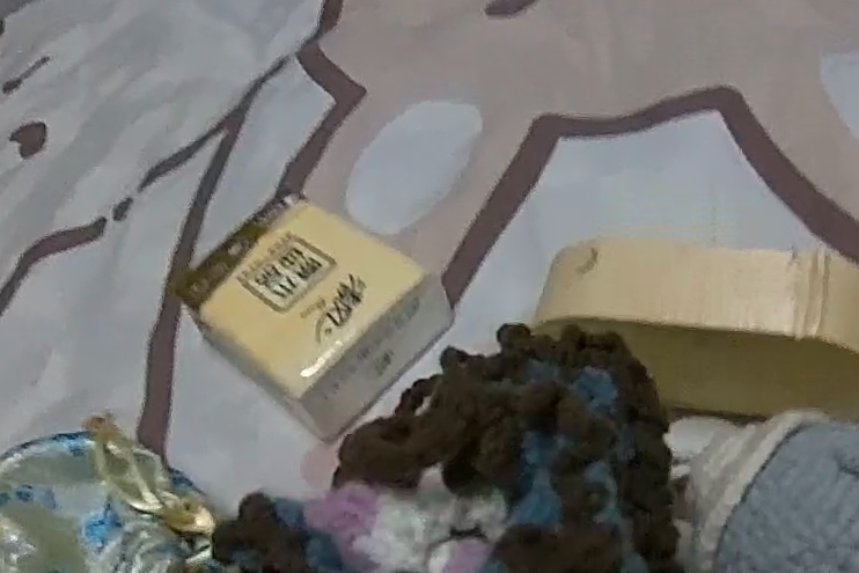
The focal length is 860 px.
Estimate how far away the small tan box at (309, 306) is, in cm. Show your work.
Actual span ≈ 5.3 cm
Opposite edges: (246, 370), (376, 240)
Span in the image = sqrt((376 - 246)^2 + (370 - 240)^2) = 184 px
Depth = focal length * actual span / span in the image = 860 * 5.3 / 184 = 24.8 cm
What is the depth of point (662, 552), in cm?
11.7
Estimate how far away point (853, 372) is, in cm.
18.6
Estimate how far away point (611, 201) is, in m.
0.263
